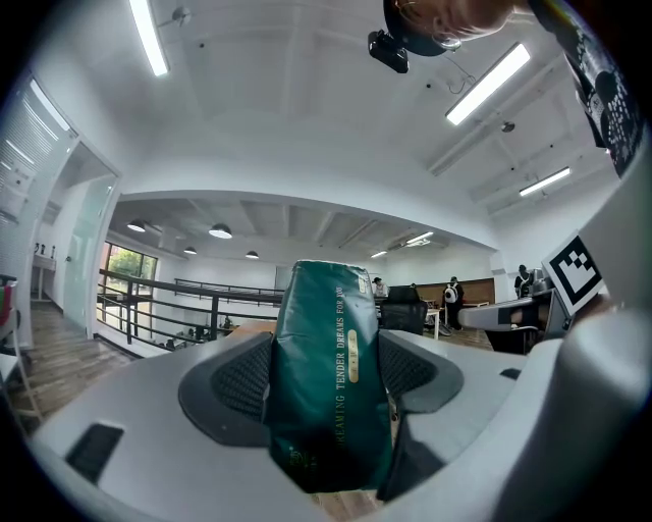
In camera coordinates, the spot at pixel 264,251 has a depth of 6.40 m.
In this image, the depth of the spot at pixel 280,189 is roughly 1.70 m.
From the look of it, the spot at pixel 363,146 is 2.19 m from the camera.
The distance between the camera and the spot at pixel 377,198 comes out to 2.01 m.
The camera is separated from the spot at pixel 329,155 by 1.99 m.
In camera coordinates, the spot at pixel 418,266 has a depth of 5.55 m.
